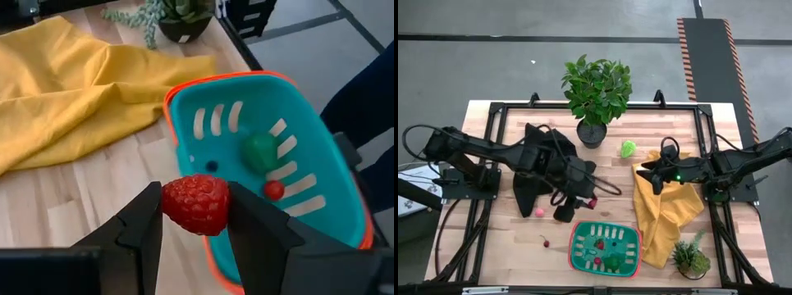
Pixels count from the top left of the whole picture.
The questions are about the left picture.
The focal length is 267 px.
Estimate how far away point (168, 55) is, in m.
0.454
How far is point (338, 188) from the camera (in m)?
0.279
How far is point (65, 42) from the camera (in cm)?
44.4
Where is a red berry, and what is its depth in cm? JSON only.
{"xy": [195, 203], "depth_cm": 9.5}
